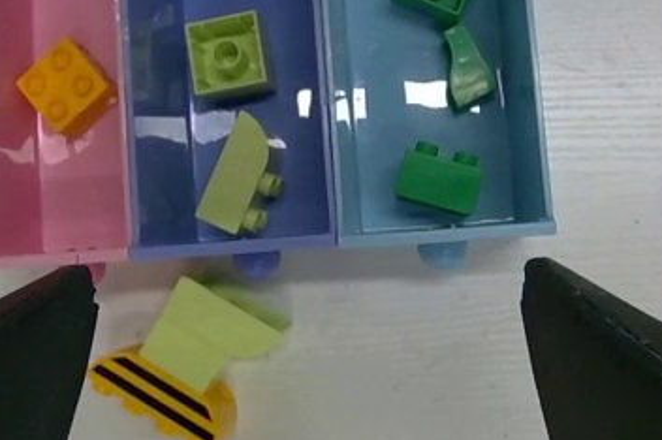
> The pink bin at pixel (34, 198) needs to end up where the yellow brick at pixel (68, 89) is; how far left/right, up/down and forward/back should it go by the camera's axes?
2.0 cm to the right / 4.9 cm up / 1.3 cm back
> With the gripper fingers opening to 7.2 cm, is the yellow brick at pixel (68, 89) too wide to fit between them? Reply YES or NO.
NO
